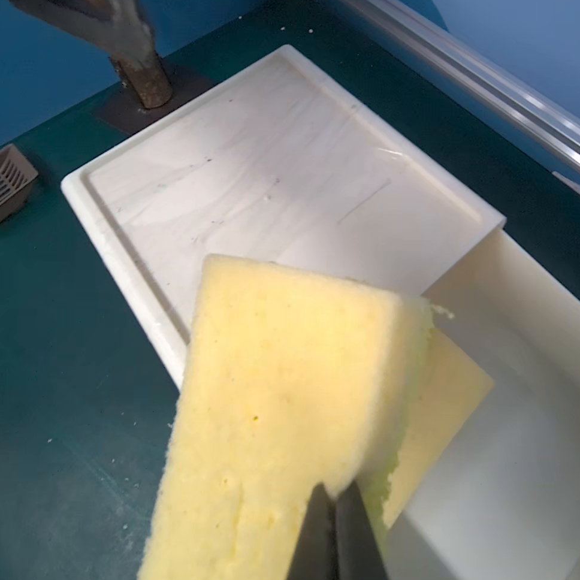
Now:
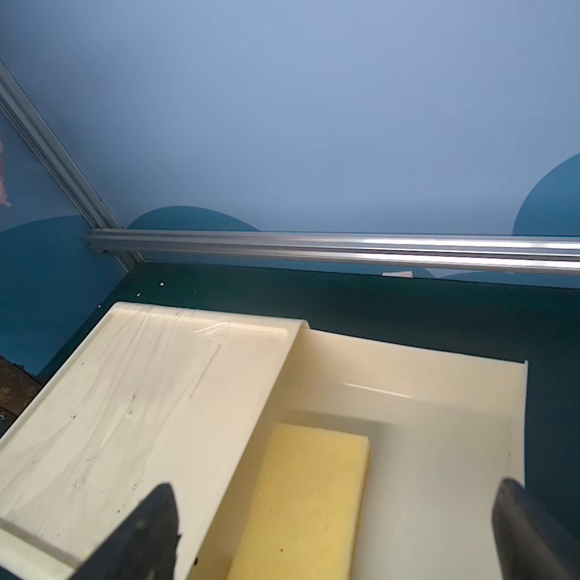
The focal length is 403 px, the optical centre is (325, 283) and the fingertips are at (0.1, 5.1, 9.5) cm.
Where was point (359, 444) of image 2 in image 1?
[483, 382]
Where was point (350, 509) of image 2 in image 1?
[442, 436]
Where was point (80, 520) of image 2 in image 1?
[192, 283]
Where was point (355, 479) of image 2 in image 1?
[462, 411]
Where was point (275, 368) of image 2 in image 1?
[449, 256]
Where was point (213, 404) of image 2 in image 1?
[359, 250]
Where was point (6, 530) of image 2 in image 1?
[121, 243]
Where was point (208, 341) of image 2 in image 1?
[378, 166]
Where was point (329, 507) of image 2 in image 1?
[424, 421]
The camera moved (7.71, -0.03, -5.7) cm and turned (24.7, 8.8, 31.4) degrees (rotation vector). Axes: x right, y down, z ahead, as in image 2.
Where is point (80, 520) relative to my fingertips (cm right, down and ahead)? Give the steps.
Same point in image 1: (192, 283)
Lens distortion: small
With the camera's turn undone = (192, 283) rotated by (-24.7, -8.8, -31.4) degrees = (174, 575)
Disparity in x = 174 - 80 = 94 px
Pixels from centre = 174 - 325 = -151 px
Depth = (focal length * move right - pixels from centre * move ahead) / disparity = (403 * 7.71 - (-151) * (-5.7)) / 94 = (3107.13 - 860.7) / 94 = 2246.43 / 94 = 23.9 cm
Right of the camera: about -14.6 cm
Down from the camera: about 13.1 cm
Offset = (right, down, depth) - fingertips = (-14.6, 13.1, 23.9) - (0.1, 5.1, 9.5) = (-14.7, 8.0, 14.4) cm
If I closed now, would that point be between the fingertips? no
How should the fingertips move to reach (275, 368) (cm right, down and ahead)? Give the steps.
Same point in image 1: (449, 256)
Lens distortion: small
With the camera's turn undone = (449, 256) rotated by (-24.7, -8.8, -31.4) degrees = (404, 379)
Disparity in x = 404 - 275 = 129 px
Pixels from centre = 404 - 325 = 79 px
Depth = (focal length * move right - pixels from centre * move ahead) / disparity = (403 * 7.71 - 79 * (-5.7)) / 129 = (3107.13 - (-450.3)) / 129 = 3557.43 / 129 = 27.6 cm
Right of the camera: about -3.4 cm
Down from the camera: about 5.4 cm
Offset = (right, down, depth) - fingertips = (-3.4, 5.4, 27.6) - (0.1, 5.1, 9.5) = (-3.5, 0.3, 18.1) cm
If I closed now, would that point be between the fingertips? no
